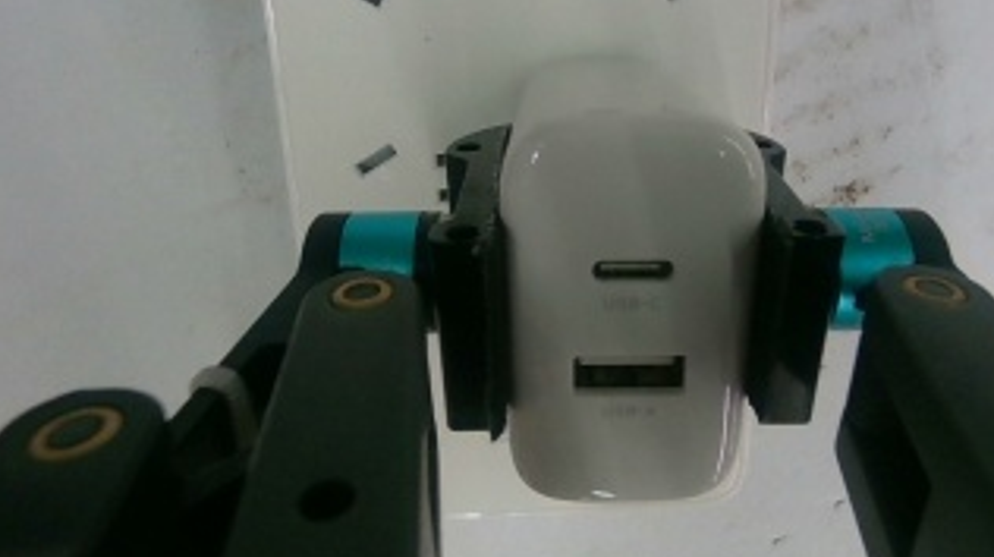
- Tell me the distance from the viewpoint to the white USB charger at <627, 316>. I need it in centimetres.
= 9.0
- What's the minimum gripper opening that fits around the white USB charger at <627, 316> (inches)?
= 1.2
